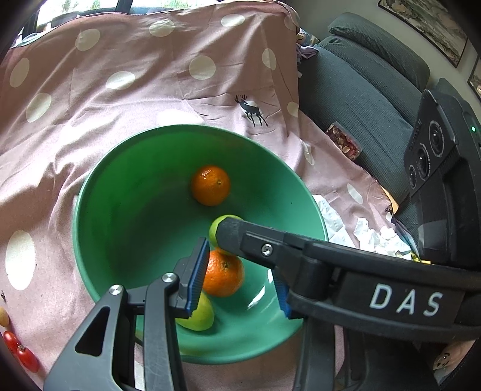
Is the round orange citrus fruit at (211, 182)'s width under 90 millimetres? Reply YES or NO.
YES.
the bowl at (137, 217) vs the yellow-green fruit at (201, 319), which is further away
bowl
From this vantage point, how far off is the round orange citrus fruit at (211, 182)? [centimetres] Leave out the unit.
19.0
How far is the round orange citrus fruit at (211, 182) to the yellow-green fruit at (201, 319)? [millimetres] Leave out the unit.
131
